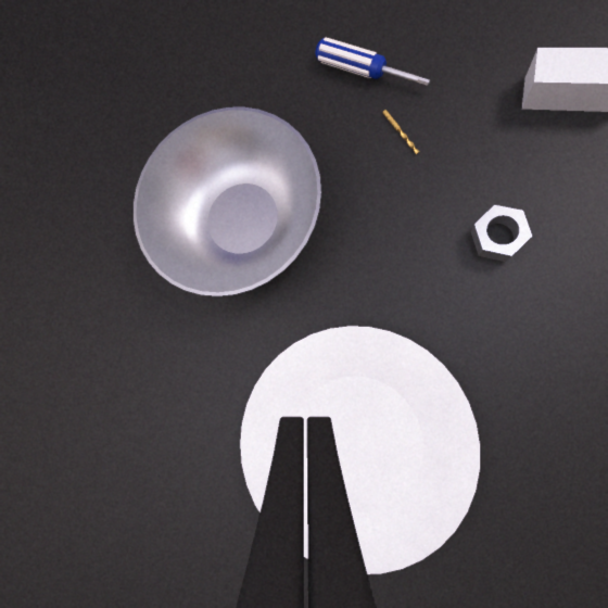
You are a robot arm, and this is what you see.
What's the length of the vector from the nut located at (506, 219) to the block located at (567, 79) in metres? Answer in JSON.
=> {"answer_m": 0.116}
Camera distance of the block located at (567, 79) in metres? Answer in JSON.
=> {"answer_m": 0.356}
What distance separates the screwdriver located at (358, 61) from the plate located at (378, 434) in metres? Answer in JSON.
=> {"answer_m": 0.334}
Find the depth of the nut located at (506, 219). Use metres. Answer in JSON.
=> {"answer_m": 0.373}
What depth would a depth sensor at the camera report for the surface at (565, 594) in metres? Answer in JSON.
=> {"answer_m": 0.333}
